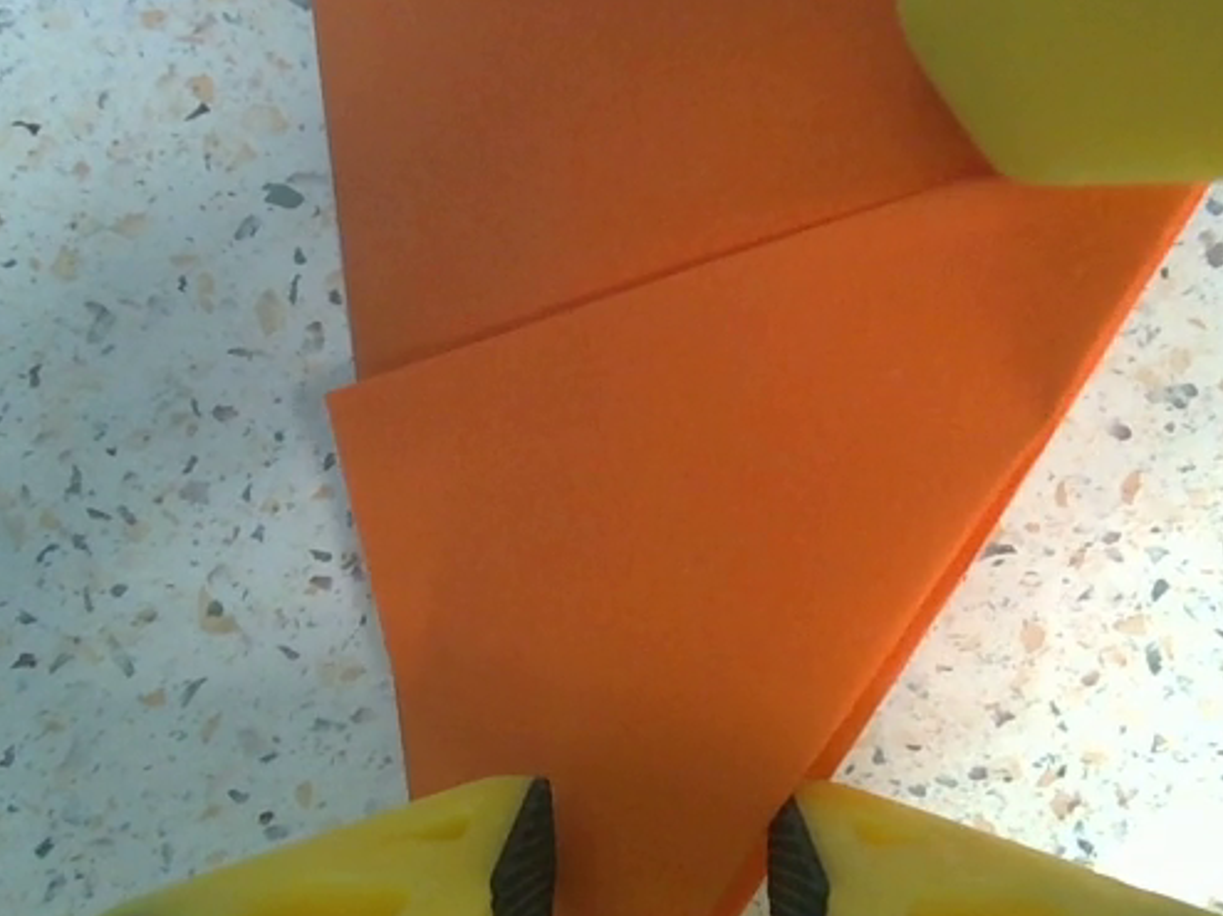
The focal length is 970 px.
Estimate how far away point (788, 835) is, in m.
0.08
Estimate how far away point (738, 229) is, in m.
0.12
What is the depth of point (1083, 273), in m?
0.10
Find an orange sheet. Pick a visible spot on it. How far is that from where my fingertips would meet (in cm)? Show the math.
Where the fingertips would meet: at (661, 825), depth ≈ 9.3 cm
Orange sheet: at (724, 347), depth ≈ 11.3 cm
Ahead = object depth − fingertip depth = 11.3 − 9.3 = 2.0 cm
Right of the fingertips ≈ 0.8 cm
Down from the fingertips ≈ -4.9 cm
Total distance = √(ahead² + right² + down²) = √(2.0² + 0.8² + (-4.9)²) = 5.4 cm
